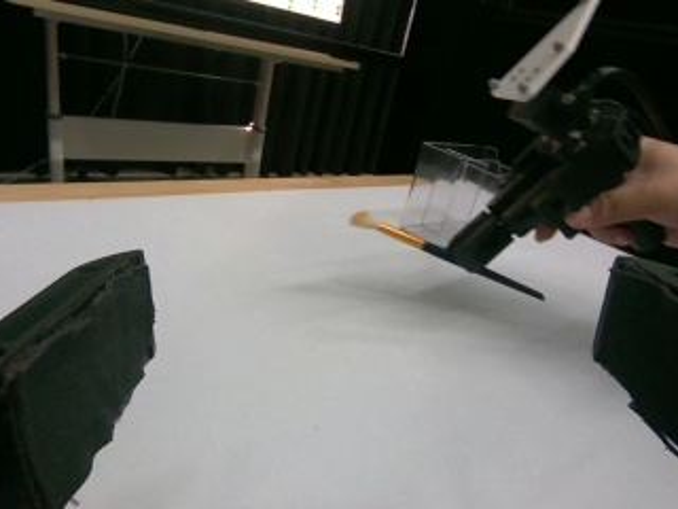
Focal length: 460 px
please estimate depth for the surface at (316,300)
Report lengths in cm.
About 35.3 cm
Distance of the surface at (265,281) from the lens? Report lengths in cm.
About 36.2 cm
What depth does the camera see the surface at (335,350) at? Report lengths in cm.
About 30.0 cm
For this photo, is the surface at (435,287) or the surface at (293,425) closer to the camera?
The surface at (293,425)
